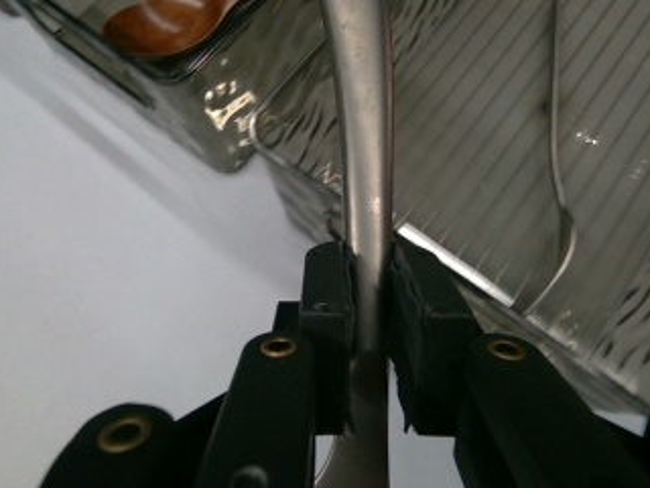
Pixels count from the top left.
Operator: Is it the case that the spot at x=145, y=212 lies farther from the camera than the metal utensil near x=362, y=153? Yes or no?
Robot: yes
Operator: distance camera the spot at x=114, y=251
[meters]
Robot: 0.218 meters
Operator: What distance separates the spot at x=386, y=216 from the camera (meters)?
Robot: 0.090 meters
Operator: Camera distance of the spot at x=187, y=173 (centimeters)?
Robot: 22.8 centimeters
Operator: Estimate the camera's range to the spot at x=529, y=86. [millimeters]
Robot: 229 millimeters
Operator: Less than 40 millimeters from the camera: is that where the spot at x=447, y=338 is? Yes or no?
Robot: no
